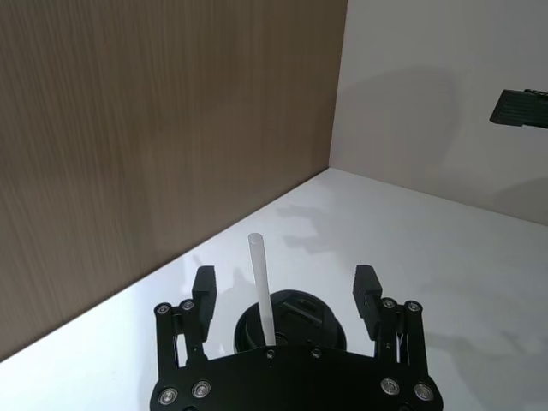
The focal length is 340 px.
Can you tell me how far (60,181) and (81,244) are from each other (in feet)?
0.258

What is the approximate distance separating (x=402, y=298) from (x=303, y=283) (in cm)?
13.3

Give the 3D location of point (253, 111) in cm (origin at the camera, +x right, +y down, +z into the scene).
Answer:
(-3.3, -15.7, 55.3)

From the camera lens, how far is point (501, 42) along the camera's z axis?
57.9 centimetres

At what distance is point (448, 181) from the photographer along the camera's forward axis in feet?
2.335

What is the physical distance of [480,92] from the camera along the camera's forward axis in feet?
2.039

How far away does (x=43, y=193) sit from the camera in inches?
12.65

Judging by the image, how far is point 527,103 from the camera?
0.607 feet

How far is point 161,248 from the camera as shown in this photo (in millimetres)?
477

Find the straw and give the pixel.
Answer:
(261, 286)

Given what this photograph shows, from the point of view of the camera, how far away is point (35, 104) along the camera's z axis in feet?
0.962

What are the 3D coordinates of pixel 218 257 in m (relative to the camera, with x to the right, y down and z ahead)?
(-0.083, 0.076, 0.513)

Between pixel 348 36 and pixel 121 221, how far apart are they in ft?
1.963

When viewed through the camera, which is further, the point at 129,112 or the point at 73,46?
the point at 129,112

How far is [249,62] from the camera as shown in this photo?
50.8 cm

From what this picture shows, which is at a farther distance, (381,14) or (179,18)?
(381,14)

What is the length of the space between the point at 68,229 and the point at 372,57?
646 millimetres

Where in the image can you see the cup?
[302,318]

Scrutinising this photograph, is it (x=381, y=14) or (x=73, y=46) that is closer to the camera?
(x=73, y=46)
